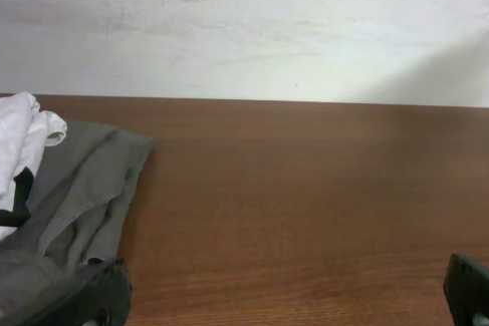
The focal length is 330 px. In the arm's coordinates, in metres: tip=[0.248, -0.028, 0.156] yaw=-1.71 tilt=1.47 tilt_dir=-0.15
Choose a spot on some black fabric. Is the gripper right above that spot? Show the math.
Black fabric: pixel (4, 218)
Where the gripper would land: below the image
Offset right in the image: about -0.202 m
Offset up in the image: about 0.116 m
Image right, in the arm's axes = (cos(yaw), sin(yaw)) = (cos(-1.71), sin(-1.71)) = (-0.139, -0.990)
Image up, in the arm's axes = (-sin(yaw), cos(yaw)) = (0.990, -0.139)
Move = offset right * image right + offset up * image up = -0.202 * (-0.139, -0.990) + 0.116 * (0.990, -0.139) = (0.143, 0.184) m
Goal = tip + move = (0.248, -0.028) + (0.143, 0.184) = (0.391, 0.156) m
Distance to move = sqrt(0.143^2 + 0.184^2) = 0.233 m
Lined up (within 0.02 m)? 0.233 >= 0.02, so no
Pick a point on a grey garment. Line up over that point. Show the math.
Grey garment: pixel (84, 184)
Where the gripper would land: below the image
Offset right in the image: about -0.182 m
Offset up in the image: about 0.182 m
Image right, in the arm's axes = (cos(yaw), sin(yaw)) = (cos(-1.71), sin(-1.71)) = (-0.139, -0.990)
Image up, in the arm's axes = (-sin(yaw), cos(yaw)) = (0.990, -0.139)
Move = offset right * image right + offset up * image up = -0.182 * (-0.139, -0.990) + 0.182 * (0.990, -0.139) = (0.205, 0.155) m
Goal = tip + move = (0.248, -0.028) + (0.205, 0.155) = (0.453, 0.127) m
Distance to move = sqrt(0.205^2 + 0.155^2) = 0.257 m
Lined up before moving (within 0.02 m)? 0.257 >= 0.02, so no
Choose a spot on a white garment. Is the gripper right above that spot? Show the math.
White garment: pixel (11, 130)
Where the gripper would land: below the image
Offset right in the image: about -0.241 m
Offset up in the image: about 0.191 m
Image right, in the arm's axes = (cos(yaw), sin(yaw)) = (cos(-1.71), sin(-1.71)) = (-0.139, -0.990)
Image up, in the arm's axes = (-sin(yaw), cos(yaw)) = (0.990, -0.139)
Move = offset right * image right + offset up * image up = -0.241 * (-0.139, -0.990) + 0.191 * (0.990, -0.139) = (0.223, 0.212) m
Goal = tip + move = (0.248, -0.028) + (0.223, 0.212) = (0.471, 0.184) m
Distance to move = sqrt(0.223^2 + 0.212^2) = 0.308 m
Lined up (within 0.02 m)? 0.308 >= 0.02, so no
